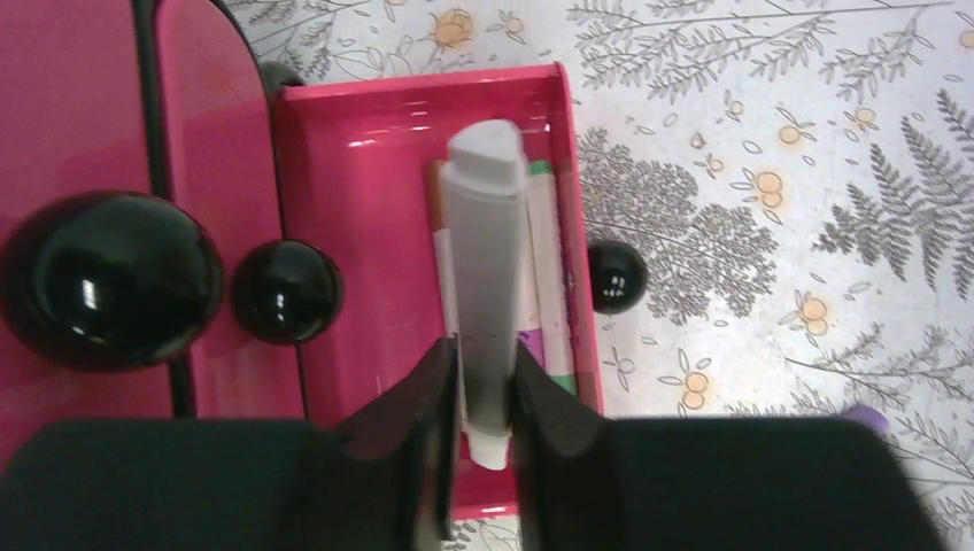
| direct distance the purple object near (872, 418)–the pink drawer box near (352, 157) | 256 millimeters |
